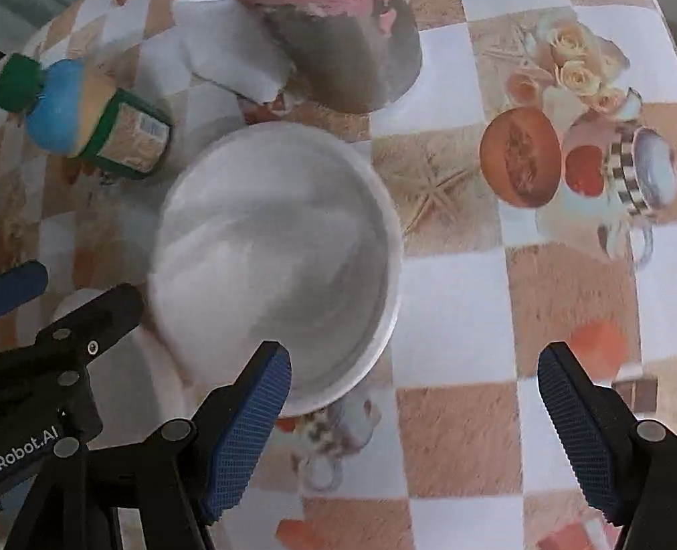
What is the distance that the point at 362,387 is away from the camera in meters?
0.21

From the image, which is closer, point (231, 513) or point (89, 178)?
point (231, 513)

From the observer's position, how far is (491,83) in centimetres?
18.8

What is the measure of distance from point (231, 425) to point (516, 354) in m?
0.15

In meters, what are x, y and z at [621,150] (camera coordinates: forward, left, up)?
(0.161, -0.138, 0.060)

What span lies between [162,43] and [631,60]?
326 mm

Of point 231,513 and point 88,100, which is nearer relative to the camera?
point 88,100

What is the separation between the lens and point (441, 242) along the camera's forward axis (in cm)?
19.7

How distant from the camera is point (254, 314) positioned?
0.746 feet

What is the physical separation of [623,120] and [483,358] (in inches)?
5.59

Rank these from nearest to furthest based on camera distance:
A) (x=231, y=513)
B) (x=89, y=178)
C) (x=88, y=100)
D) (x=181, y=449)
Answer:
(x=181, y=449)
(x=88, y=100)
(x=231, y=513)
(x=89, y=178)

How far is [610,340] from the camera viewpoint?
6.46 inches

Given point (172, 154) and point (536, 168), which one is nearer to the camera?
point (536, 168)

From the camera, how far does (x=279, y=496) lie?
0.736 ft

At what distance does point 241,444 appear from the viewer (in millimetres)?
83

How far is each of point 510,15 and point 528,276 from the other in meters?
0.15

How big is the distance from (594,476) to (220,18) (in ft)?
0.87

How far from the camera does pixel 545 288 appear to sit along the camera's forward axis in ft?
0.58

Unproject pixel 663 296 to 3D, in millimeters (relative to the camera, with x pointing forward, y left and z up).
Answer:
(154, -155, -14)

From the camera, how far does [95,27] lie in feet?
0.99

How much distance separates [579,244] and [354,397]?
0.450ft

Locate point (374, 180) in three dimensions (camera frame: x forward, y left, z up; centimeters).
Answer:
(16.5, -1.4, 3.9)

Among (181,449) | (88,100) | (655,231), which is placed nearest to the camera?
(181,449)
